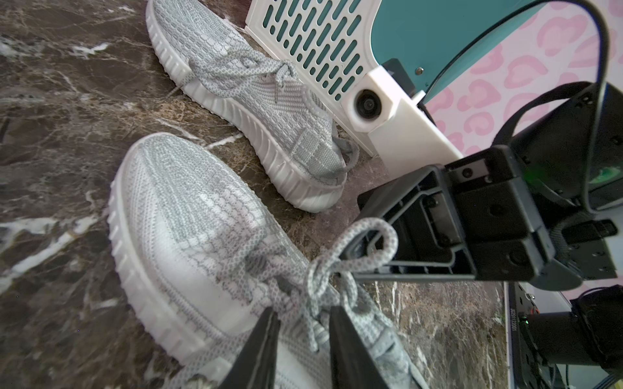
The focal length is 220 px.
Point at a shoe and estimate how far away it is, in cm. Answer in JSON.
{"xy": [250, 88], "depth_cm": 18.3}
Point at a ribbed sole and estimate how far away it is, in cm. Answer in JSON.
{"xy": [312, 196], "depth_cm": 19.6}
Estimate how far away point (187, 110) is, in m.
0.20
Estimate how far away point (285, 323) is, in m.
0.11
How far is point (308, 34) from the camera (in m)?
0.28
